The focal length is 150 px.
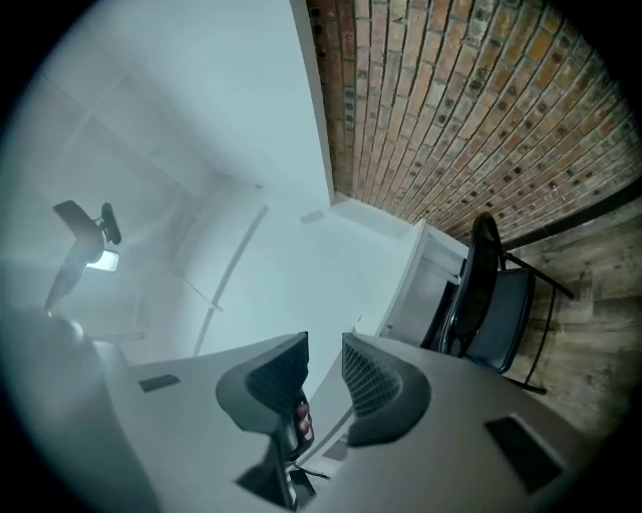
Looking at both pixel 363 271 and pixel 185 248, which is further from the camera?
pixel 185 248

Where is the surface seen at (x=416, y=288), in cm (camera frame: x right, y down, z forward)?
(80.3, 25.0, 117.5)

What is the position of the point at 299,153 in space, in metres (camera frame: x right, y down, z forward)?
(-0.149, -0.639, 0.796)

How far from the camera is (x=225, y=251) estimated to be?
1435 mm

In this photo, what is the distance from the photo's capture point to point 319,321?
1.211m

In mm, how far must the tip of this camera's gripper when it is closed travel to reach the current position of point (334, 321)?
1181

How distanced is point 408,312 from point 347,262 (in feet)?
2.247

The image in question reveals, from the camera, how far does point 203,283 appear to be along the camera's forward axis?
4.580 ft

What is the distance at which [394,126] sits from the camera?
50.8cm

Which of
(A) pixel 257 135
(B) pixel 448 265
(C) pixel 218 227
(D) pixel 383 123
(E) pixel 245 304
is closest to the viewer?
(D) pixel 383 123

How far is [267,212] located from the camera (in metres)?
1.502

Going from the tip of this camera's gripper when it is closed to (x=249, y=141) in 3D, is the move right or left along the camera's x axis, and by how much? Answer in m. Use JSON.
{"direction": "left", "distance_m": 0.518}

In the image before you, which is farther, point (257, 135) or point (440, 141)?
point (257, 135)

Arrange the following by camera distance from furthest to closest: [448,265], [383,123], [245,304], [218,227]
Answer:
[218,227]
[245,304]
[448,265]
[383,123]

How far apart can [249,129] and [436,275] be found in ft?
5.960

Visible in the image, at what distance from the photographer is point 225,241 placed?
146.0 centimetres

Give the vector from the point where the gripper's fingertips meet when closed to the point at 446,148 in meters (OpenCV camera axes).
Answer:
(0.542, -0.536, 0.351)

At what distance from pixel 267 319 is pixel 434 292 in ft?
5.009

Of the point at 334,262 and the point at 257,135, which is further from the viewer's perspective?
the point at 334,262

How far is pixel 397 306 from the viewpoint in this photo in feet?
2.220

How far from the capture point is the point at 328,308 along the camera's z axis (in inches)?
48.14

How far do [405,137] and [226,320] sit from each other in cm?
197.8

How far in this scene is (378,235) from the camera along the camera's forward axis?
120.4cm

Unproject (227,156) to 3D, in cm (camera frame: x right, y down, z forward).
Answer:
(-94.0, -99.7, 114.6)

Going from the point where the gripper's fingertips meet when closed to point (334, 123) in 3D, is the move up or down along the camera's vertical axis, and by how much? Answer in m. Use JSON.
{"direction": "up", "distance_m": 0.770}

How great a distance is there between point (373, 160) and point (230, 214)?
1560mm

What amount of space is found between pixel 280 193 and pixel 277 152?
0.645 m
